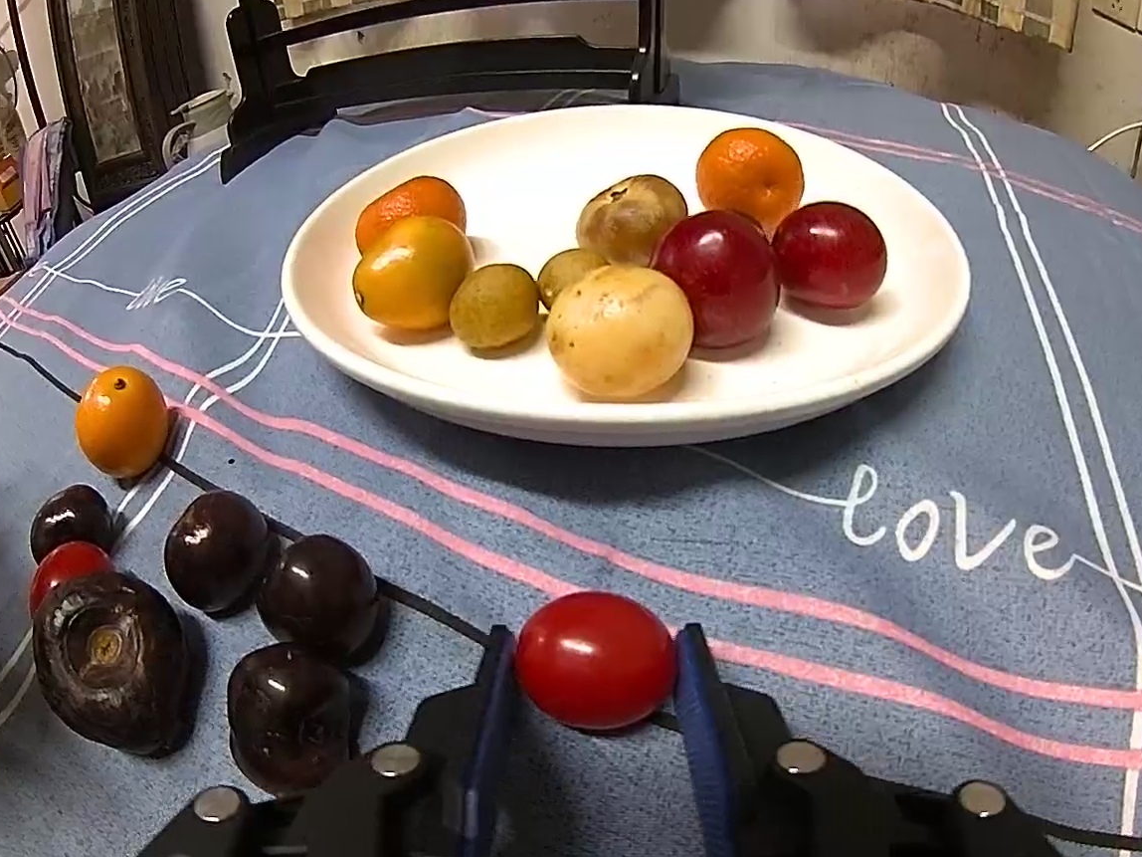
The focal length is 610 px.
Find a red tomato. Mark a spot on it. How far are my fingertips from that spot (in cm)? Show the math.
Where the fingertips would meet: at (605, 658), depth ≈ 12.9 cm
Red tomato: at (594, 658), depth ≈ 10.7 cm
Ahead = object depth − fingertip depth = 10.7 − 12.9 = -2.2 cm
Right of the fingertips ≈ -0.2 cm
Down from the fingertips ≈ -0.6 cm
Straight-line distance = √(ahead² + right² + down²) = √((-2.2)² + (-0.2)² + (-0.6)²) = 2.3 cm
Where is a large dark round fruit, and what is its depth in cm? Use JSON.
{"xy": [107, 636], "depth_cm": 10.9}
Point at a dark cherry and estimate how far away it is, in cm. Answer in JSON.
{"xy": [295, 708], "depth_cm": 10.1}
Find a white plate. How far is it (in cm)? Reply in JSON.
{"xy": [527, 173], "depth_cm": 27.7}
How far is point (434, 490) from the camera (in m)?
0.16
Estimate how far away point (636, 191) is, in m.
0.20
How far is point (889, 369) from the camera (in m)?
0.14
